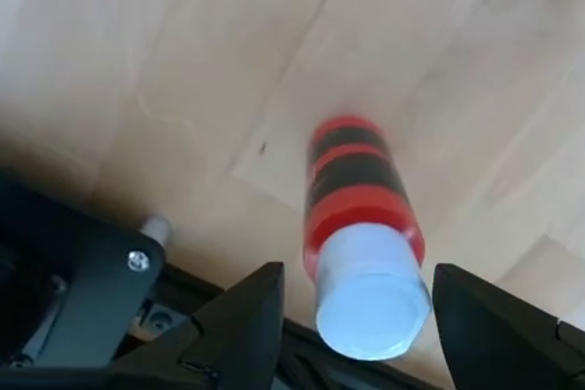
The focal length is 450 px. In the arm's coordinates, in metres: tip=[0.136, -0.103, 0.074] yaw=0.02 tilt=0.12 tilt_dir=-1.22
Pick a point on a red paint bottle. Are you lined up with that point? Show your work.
Red paint bottle: at (357, 193)
Going straight down, the gripper lands at: (357, 281)
Gap right in the image ≈ 0.001 m
Gap up in the image ≈ 0.015 m
Image right, in the arm's axes = (cos(yaw), sin(yaw)) = (cos(0.02), sin(0.02)) = (1.000, 0.020)
Image up, in the arm's axes = (-sin(yaw), cos(yaw)) = (-0.020, 1.000)
Move = gap right × image right + gap up × image up = 0.001 × (1.000, 0.020) + 0.015 × (-0.020, 1.000) = (0.001, 0.015) m
New position = tip + move = (0.136, -0.103) + (0.001, 0.015) = (0.137, -0.088) m
Length of the move = √(0.001² + 0.015²) = 0.015 m
Lined up (within 0.02 m)? 0.015 < 0.02, so yes
